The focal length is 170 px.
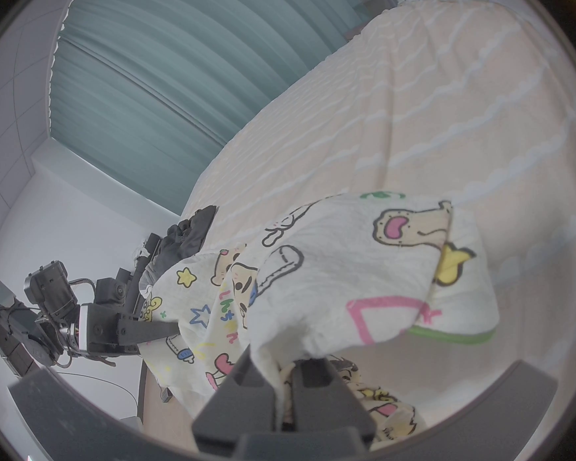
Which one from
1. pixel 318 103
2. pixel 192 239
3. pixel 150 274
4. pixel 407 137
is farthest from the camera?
pixel 150 274

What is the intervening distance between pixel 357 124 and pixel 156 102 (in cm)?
182.1

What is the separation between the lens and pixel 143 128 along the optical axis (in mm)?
1240

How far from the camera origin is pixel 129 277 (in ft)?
5.703

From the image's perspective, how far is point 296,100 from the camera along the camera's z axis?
589 mm

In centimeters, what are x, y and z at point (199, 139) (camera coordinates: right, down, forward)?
(-87.1, -91.2, 145.9)

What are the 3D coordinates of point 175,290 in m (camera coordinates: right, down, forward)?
(-0.139, 0.075, 0.178)

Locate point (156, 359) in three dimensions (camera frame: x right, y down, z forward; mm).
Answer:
(-132, 131, 117)

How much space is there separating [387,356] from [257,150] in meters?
0.637

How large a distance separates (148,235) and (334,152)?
276.8 cm

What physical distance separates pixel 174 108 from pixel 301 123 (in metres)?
1.530

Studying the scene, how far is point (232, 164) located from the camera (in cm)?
74.7

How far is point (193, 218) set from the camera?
55.5cm

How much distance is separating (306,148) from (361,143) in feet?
0.472

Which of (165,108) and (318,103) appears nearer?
(318,103)

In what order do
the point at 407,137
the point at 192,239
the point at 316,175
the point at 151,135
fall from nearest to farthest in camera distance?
the point at 407,137
the point at 316,175
the point at 192,239
the point at 151,135

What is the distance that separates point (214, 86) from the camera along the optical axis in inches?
42.30

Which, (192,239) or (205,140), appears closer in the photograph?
(192,239)

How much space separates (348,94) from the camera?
0.327 meters

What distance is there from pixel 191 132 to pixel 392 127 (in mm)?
1795

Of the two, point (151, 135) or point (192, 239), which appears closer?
point (192, 239)

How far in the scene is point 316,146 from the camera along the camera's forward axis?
312 millimetres

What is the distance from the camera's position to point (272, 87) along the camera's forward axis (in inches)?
44.04
